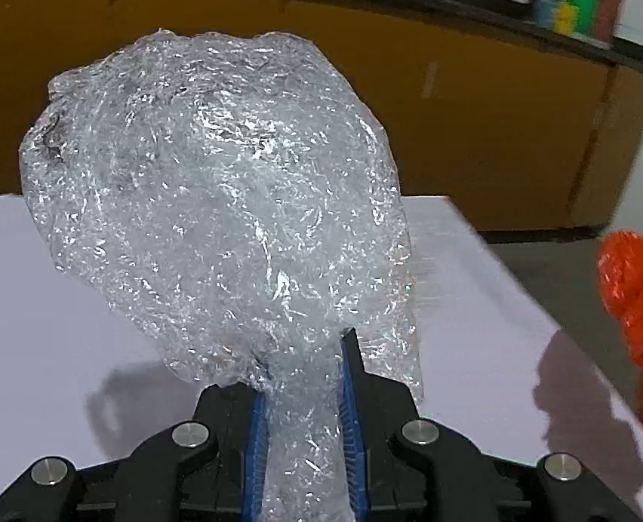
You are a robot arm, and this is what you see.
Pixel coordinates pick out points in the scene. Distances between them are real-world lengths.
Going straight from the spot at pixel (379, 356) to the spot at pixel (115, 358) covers 0.228m.
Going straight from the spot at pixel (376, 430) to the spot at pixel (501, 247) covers 1.633m.
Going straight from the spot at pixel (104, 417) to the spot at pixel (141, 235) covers 0.185m.
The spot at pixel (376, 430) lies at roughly 0.080m from the camera.
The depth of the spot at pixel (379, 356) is 0.123m.
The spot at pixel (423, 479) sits 0.070m from the camera.
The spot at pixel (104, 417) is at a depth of 0.247m.
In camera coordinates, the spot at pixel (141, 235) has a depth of 0.117m.
